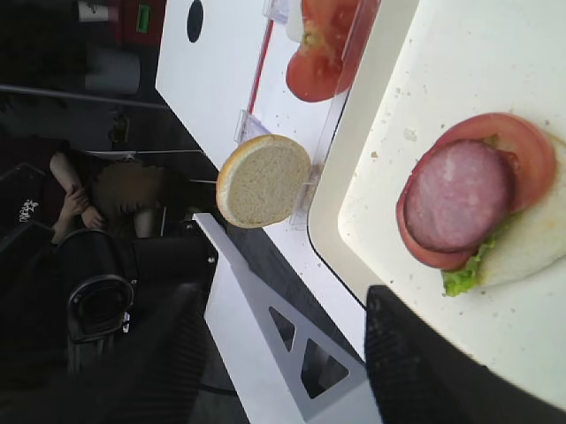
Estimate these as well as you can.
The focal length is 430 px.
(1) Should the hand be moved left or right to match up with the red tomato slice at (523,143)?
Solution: The answer is right.
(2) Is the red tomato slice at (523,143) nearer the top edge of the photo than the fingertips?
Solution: Yes.
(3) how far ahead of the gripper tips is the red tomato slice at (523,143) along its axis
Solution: 9.7 cm along the approach axis.
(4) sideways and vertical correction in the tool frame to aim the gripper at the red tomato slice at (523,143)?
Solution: It's 11.1 cm right and 2.4 cm up in the gripper's frame.
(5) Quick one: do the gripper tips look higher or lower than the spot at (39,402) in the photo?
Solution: In the photo, the gripper tips appear higher than the spot at (39,402).
